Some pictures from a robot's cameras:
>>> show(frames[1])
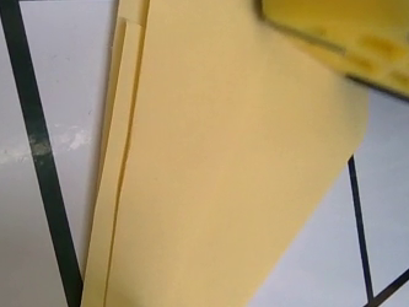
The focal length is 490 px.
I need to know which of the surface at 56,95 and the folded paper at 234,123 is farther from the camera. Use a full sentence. As for the surface at 56,95 and the folded paper at 234,123, the farther away is the folded paper at 234,123.
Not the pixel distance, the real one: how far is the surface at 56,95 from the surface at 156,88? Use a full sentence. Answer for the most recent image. In the real scene, the surface at 56,95 and the surface at 156,88 are separated by 2.3 cm, point to point.
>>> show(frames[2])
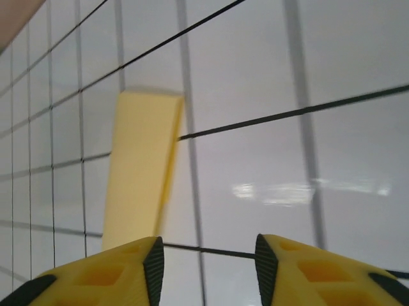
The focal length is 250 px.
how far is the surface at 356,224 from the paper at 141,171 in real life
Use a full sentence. In the real scene, the paper at 141,171 and the surface at 356,224 are separated by 20.0 cm, point to point.
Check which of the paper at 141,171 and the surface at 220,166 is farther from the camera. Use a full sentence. In this photo, of the paper at 141,171 and the surface at 220,166, the more distant one is the paper at 141,171.
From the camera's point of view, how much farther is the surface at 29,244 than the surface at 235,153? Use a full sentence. The front-to-back separation from the surface at 235,153 back to the surface at 29,244 is 26.2 cm.
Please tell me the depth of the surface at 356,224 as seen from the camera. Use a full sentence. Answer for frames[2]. The camera sees the surface at 356,224 at a depth of 14.7 cm.
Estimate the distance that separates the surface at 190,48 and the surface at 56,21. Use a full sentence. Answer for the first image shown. In the real scene, the surface at 190,48 and the surface at 56,21 are separated by 3.3 cm, point to point.
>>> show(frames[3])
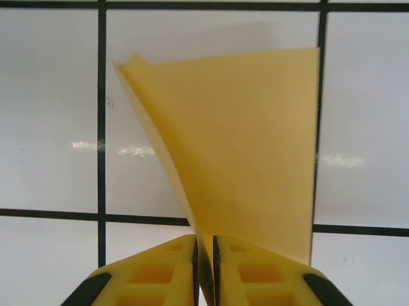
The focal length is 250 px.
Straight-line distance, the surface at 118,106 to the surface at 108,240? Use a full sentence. A straight line from the surface at 118,106 to the surface at 108,240 would be 6.6 cm long.
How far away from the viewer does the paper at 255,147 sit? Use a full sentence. The paper at 255,147 lies at roughly 11.5 cm from the camera.
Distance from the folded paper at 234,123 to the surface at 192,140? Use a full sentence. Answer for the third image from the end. A string stretched from the surface at 192,140 to the folded paper at 234,123 would measure 1.5 cm.
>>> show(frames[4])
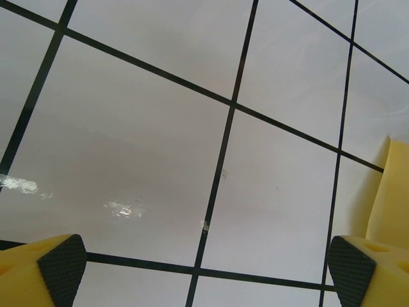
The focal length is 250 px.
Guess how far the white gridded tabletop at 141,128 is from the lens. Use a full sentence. The camera depth at the white gridded tabletop at 141,128 is 13.3 cm.
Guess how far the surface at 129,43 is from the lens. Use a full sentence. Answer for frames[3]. From the lens, the surface at 129,43 is about 11.6 cm away.
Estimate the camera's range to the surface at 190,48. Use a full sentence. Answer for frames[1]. The range from the camera to the surface at 190,48 is 10.8 cm.
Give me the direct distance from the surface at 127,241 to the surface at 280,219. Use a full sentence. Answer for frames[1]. The surface at 127,241 and the surface at 280,219 are 4.9 cm apart.
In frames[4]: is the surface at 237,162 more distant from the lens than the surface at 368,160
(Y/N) N
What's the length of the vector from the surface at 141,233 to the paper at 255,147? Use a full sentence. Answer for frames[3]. The 3D distance between the surface at 141,233 and the paper at 255,147 comes to 6.9 cm.
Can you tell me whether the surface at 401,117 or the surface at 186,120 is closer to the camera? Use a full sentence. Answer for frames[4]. Comparing how far the surface at 401,117 and the surface at 186,120 are from the camera, the nearer is the surface at 186,120.
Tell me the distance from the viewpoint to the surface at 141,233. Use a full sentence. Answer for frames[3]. Seen from the camera, the surface at 141,233 lies at a depth of 12.3 cm.
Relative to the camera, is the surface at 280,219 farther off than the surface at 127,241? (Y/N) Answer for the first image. Y
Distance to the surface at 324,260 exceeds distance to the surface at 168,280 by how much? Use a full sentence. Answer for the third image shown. Seen from the camera, the surface at 324,260 lies further off than the surface at 168,280 by about 4.6 cm.
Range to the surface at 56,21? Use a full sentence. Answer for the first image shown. The distance from the camera to the surface at 56,21 comes out to 8.5 cm.
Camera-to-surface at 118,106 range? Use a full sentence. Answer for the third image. The estimated depth of the surface at 118,106 from the camera is 11.9 cm.
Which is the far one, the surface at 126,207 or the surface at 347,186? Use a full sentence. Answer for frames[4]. Between the surface at 126,207 and the surface at 347,186, the greater distance from the camera belongs to the surface at 347,186.
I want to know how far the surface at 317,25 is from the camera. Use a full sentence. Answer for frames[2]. Along the camera's viewing axis, the surface at 317,25 is 16.4 cm out.
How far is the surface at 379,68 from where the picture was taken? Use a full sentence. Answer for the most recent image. The distance from the camera to the surface at 379,68 comes out to 23.1 cm.
